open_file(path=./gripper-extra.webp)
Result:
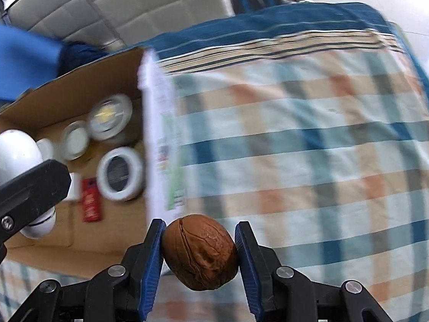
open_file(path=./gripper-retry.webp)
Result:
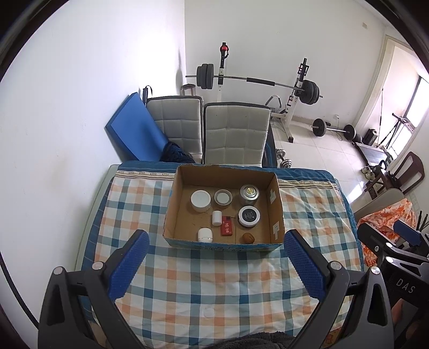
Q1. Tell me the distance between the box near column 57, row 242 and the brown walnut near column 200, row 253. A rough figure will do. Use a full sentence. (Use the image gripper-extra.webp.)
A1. The distance from the box near column 57, row 242 to the brown walnut near column 200, row 253 is 0.37 m.

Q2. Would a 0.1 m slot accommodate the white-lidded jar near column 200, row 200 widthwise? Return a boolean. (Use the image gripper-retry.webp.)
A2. true

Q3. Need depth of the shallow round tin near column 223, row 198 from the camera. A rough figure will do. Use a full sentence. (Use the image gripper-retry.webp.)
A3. The distance between the camera and the shallow round tin near column 223, row 198 comes out to 0.57 m.

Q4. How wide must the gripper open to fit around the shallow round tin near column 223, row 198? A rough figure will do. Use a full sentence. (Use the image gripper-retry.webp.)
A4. In reality, the shallow round tin near column 223, row 198 is 0.06 m wide.

